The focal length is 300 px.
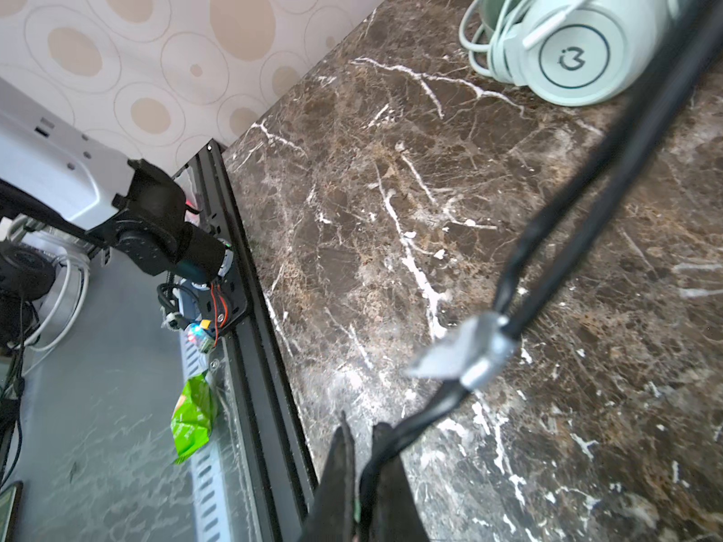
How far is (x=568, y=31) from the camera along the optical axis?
225mm

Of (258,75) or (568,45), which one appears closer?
(568,45)

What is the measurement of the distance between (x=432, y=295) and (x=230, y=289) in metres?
0.26

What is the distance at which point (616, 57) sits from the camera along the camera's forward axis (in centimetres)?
22.1

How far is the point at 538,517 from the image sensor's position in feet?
0.61

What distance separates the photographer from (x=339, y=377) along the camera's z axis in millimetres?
283

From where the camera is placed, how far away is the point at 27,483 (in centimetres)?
43.5

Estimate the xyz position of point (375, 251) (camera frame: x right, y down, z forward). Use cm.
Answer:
(1.5, -1.9, 31.9)

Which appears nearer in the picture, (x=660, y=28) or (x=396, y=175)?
(x=660, y=28)

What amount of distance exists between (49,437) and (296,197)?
49.3 centimetres

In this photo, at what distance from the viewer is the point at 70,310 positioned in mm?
547

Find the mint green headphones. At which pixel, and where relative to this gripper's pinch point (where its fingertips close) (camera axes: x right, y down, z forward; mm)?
[574, 51], offset (167, -210, 139)

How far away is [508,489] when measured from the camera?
0.651 feet

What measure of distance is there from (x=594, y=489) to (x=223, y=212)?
19.52 inches

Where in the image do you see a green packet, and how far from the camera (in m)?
[191, 418], 0.301 m

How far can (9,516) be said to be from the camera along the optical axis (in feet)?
1.35

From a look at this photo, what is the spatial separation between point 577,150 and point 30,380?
87.7 centimetres

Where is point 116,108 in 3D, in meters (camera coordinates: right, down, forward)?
(-0.411, -0.257, 0.511)

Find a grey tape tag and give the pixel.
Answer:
(466, 351)
